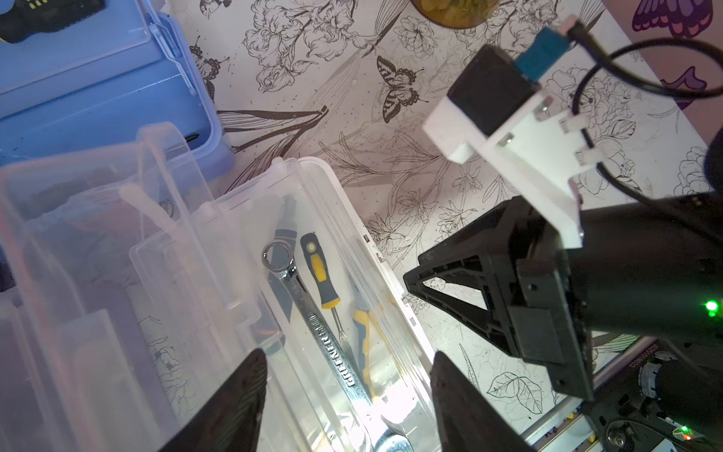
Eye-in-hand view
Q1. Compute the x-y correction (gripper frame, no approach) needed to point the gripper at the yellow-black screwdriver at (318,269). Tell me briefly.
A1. You'd move 3.5 cm left and 7.5 cm down.

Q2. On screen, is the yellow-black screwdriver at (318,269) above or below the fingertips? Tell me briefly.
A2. The yellow-black screwdriver at (318,269) appears above the fingertips in the frame.

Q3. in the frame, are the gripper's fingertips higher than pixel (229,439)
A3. Yes.

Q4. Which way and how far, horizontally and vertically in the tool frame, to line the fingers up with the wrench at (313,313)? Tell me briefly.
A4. You'd move 3.9 cm left and 10.5 cm down.

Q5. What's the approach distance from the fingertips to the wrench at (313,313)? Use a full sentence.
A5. Moving straight along its axis, the tool tip reaches the level of the wrench at (313,313) after 12.8 cm.

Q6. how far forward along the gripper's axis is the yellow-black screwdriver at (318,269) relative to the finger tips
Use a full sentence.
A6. Along where the gripper points, the separation between its tips and the yellow-black screwdriver at (318,269) is 15.5 cm.

